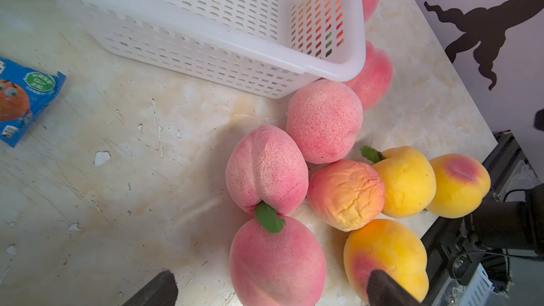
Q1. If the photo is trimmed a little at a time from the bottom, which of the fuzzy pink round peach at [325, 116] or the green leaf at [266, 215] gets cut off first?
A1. The green leaf.

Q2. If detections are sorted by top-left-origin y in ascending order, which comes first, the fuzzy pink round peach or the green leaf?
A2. The fuzzy pink round peach.

